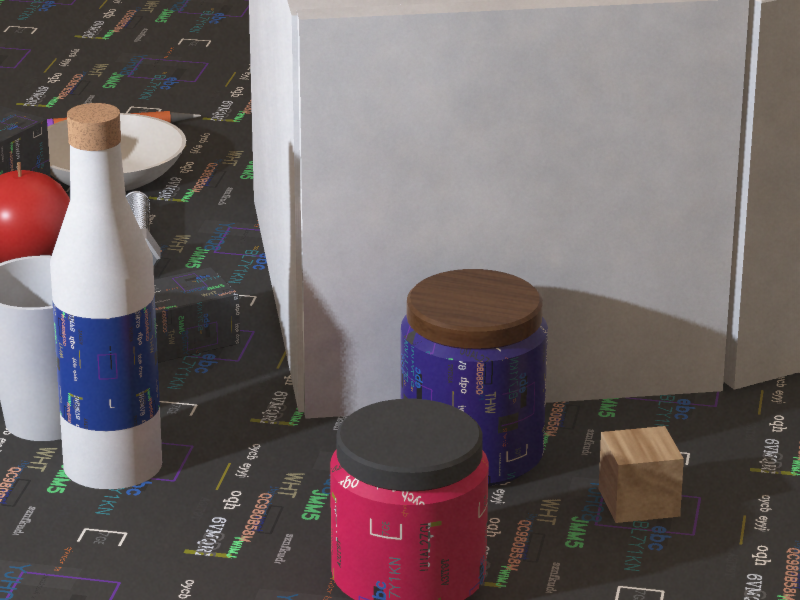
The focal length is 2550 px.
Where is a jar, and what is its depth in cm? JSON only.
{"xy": [409, 502], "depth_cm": 136.8}
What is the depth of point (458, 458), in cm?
137.2
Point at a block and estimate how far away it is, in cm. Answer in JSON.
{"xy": [640, 474], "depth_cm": 148.1}
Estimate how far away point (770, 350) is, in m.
1.633
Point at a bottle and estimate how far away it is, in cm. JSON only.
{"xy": [104, 316], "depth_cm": 147.3}
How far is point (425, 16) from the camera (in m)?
1.493
